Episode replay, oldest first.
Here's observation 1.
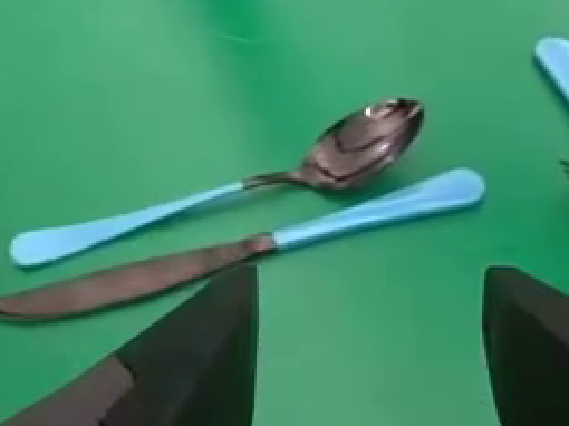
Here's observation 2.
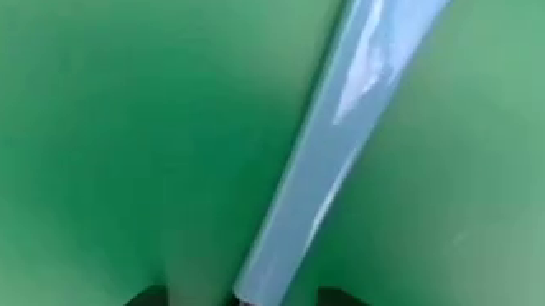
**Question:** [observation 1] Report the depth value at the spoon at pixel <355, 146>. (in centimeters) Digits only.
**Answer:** 33.9

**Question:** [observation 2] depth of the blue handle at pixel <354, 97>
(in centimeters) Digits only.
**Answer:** 9.9

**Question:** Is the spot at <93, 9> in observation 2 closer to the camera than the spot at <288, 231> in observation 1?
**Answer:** Yes

